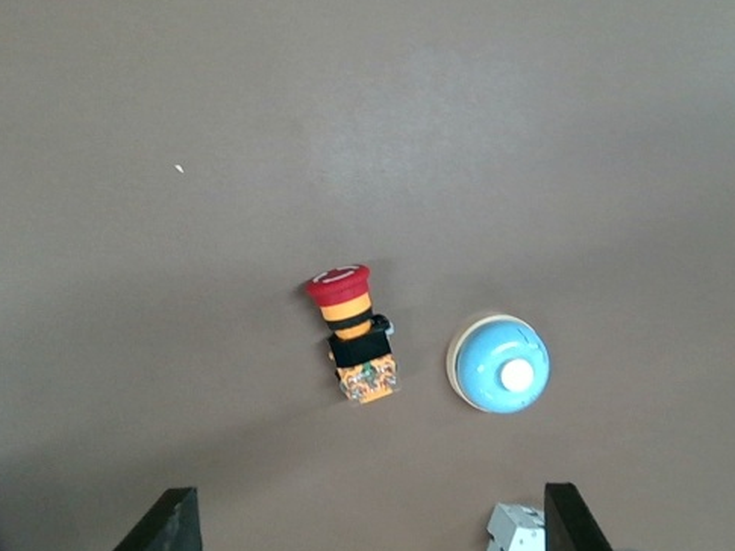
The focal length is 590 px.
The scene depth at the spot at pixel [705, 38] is 39 cm.
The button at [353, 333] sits 34 cm from the camera.
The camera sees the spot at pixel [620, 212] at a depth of 39 cm.
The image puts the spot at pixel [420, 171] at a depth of 37 cm.
